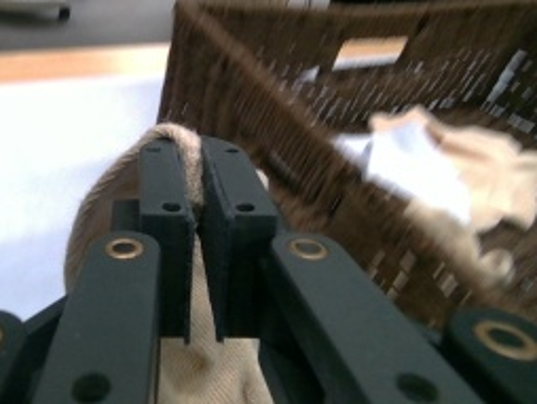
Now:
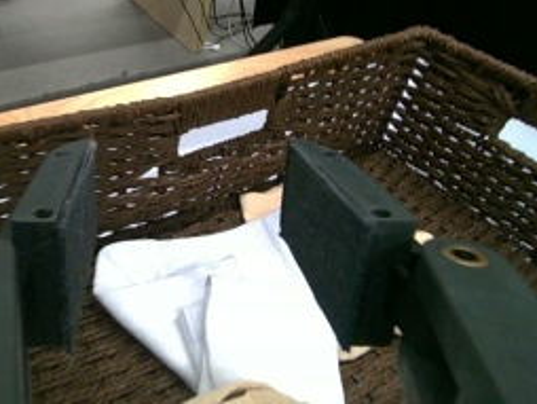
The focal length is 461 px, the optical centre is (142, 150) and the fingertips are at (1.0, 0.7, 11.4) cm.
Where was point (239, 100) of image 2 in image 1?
[391, 24]
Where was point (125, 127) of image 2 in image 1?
[307, 23]
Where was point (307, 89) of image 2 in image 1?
[442, 28]
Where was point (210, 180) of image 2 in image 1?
[352, 93]
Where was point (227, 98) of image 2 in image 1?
[382, 21]
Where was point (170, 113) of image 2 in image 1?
[339, 23]
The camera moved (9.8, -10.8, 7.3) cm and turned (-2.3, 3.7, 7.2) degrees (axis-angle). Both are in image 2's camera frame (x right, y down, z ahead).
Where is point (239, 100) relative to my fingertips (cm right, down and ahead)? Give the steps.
Match in image 1: (391, 24)
Lens distortion: small
Corrected for the turn = (391, 24) rotated by (2.3, -3.7, -7.2) degrees = (338, -20)
Parallax in y = -20 − 100 = -120 px
Pixels from centre = -20 − 150 = -170 px
Depth = (focal length × move down − pixels from centre × move ahead) ÷ parallax = (461 × (-10.8) − (-170) × 7.3) ÷ (-120) = (-4978.8 − (-1241)) ÷ (-120) = -3737.8 ÷ (-120) = 31.1 cm
Right of the camera = (x − centre x) × depth ÷ focal length = (239 − 142) × 31.1 ÷ 461 = 6.5 cm
Down from the camera = (y − centre y) × depth ÷ focal length = (100 − 150) × 31.1 ÷ 461 = -3.4 cm
Offset = (right, down, depth) − fingertips = (6.5, -3.4, 31.1) − (1.0, 0.7, 11.4) = (5.5, -4.1, 19.7) cm
Is that point where the fingertips would close? no
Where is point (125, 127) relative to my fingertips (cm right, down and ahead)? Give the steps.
Match in image 1: (307, 23)
Lens distortion: small
Corrected for the turn = (307, 23) rotated by (2.3, -3.7, -7.2) degrees = (258, -12)
Parallax in y = -12 − 127 = -139 px
Pixels from centre = -12 − 150 = -162 px
Depth = (focal length × move down − pixels from centre × move ahead) ÷ parallax = (461 × (-10.8) − (-162) × 7.3) ÷ (-139) = (-4978.8 − (-1182.6)) ÷ (-139) = -3796.2 ÷ (-139) = 27.3 cm
Right of the camera = (x − centre x) × depth ÷ focal length = (125 − 142) × 27.3 ÷ 461 = -1.0 cm
Down from the camera = (y − centre y) × depth ÷ focal length = (127 − 150) × 27.3 ÷ 461 = -1.4 cm
Offset = (right, down, depth) − fingertips = (-1.0, -1.4, 27.3) − (1.0, 0.7, 11.4) = (-2.0, -2.1, 15.9) cm
Is that point where the fingertips would close? no
